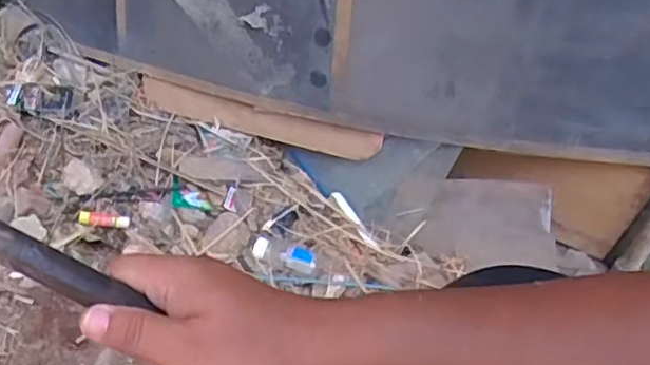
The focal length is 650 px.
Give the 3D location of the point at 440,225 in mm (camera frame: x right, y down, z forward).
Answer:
(170, 64, 999)

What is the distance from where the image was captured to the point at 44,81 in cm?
106.5

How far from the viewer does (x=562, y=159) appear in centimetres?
98.4

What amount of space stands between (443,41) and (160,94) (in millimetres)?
493

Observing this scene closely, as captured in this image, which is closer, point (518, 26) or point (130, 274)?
point (130, 274)

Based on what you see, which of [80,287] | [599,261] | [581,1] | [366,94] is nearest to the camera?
[80,287]

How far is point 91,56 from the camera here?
115.7 cm

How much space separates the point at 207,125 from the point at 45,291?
389mm

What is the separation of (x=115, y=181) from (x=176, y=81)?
215mm

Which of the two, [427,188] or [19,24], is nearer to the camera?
[427,188]

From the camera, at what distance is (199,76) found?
3.451 feet

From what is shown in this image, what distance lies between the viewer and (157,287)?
33.5cm

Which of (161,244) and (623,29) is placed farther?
(161,244)

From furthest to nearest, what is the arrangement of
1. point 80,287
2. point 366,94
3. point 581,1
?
1. point 366,94
2. point 581,1
3. point 80,287

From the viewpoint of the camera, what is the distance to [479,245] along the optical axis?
99.6cm

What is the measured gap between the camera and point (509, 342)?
333 millimetres

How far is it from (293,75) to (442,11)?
0.741ft

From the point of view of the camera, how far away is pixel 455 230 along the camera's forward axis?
3.274 ft

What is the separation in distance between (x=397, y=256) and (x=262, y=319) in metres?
0.67

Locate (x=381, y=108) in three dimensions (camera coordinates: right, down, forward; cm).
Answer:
(7.8, -10.6, 94.7)

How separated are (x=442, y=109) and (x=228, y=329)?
2.203 ft

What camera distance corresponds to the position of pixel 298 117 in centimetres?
99.2

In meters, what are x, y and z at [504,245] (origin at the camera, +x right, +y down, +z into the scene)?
(0.260, 0.092, 0.990)
